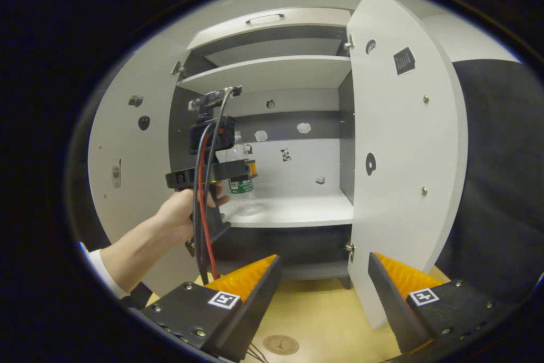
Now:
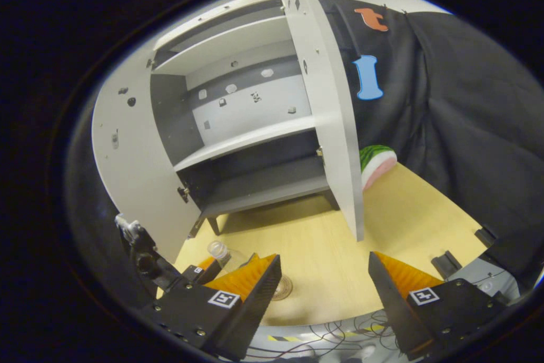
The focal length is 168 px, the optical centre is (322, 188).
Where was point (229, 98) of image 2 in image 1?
[256, 147]
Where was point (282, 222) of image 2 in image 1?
[290, 295]
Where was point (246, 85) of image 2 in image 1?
[278, 137]
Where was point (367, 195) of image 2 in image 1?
hidden
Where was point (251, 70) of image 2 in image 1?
[287, 118]
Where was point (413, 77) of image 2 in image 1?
hidden
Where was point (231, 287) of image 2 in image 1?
on the gripper
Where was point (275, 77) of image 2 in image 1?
[311, 135]
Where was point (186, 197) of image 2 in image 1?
[192, 251]
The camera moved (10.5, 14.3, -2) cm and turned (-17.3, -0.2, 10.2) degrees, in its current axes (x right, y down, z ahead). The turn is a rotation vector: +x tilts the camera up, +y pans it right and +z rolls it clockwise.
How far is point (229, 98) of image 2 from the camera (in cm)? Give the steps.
Match in image 1: (256, 147)
Lens distortion: too large to triangulate
Depth: about 54.4 cm
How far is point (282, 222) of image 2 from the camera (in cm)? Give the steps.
Match in image 1: (290, 295)
Lens distortion: too large to triangulate
Depth: about 61.7 cm
